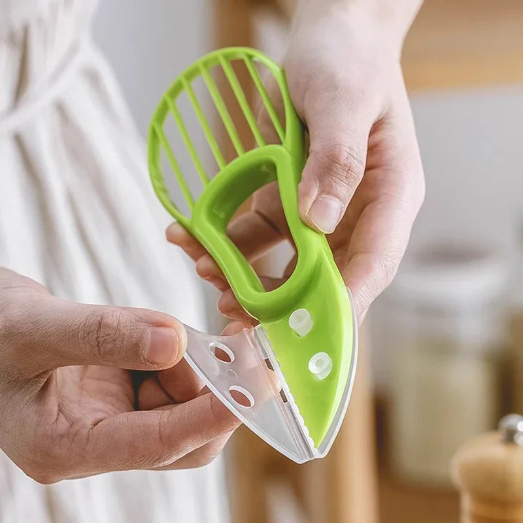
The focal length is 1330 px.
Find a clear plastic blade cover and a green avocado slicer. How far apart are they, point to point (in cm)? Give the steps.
Clear plastic blade cover: at (259, 389), depth ≈ 52.4 cm
Green avocado slicer: at (292, 315), depth ≈ 52.8 cm
Offset in the image plane ≈ 3.2 cm
Depth offset = 52.8 - 52.4 = 0.4 cm
Total distance = sqrt(offset in the image plane^2 + depth offset^2) = sqrt(3.2^2 + 0.4^2) = 3.2 cm
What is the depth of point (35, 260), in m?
0.681
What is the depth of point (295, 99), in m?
0.600
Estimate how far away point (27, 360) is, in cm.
52.1
